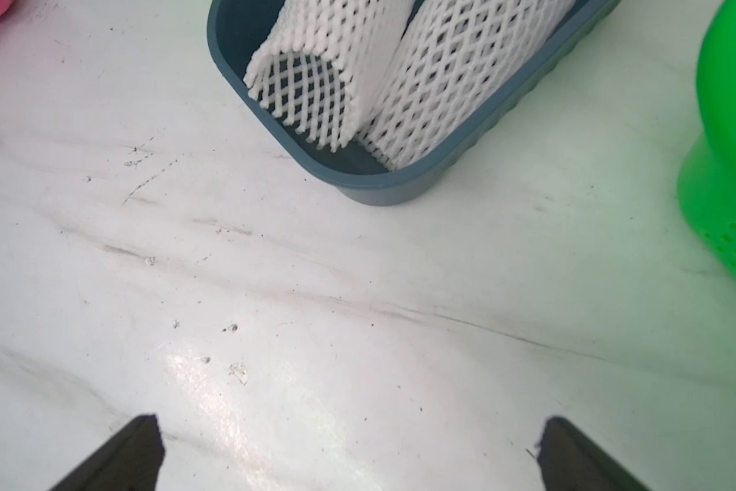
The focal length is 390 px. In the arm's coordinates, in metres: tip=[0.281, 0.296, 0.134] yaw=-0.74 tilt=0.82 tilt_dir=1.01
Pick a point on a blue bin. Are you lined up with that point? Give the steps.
Blue bin: pixel (225, 38)
Where the gripper would land if lowered straight down: (395, 407)
Gap right in the picture ≈ -0.084 m
Gap up in the picture ≈ 0.184 m
Picture right, in the arm's axes = (cos(yaw), sin(yaw)) = (cos(-0.74), sin(-0.74)) = (0.738, -0.674)
Picture up, in the arm's axes = (-sin(yaw), cos(yaw)) = (0.674, 0.738)
Move = gap right × picture right + gap up × picture up = -0.084 × (0.738, -0.674) + 0.184 × (0.674, 0.738) = (0.062, 0.192) m
Target = tip + move = (0.281, 0.296) + (0.062, 0.192) = (0.343, 0.488) m
Length of the move = √(0.062² + 0.192²) = 0.202 m
Lined up (within 0.02 m)? 0.202 ≥ 0.02, so no
